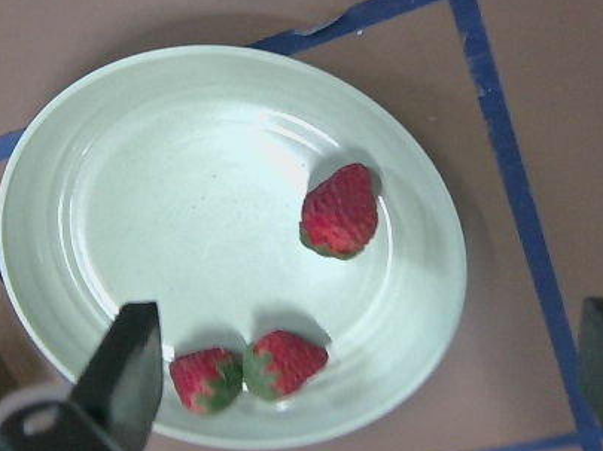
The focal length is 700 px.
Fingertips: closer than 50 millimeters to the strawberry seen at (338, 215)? No.
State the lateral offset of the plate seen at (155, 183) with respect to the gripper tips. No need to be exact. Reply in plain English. The lateral offset of the plate seen at (155, 183) from the gripper fingertips is 8 centimeters left.
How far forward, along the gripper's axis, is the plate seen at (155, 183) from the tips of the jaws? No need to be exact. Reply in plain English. The axial distance from the jaws to the plate seen at (155, 183) is 14 centimeters.
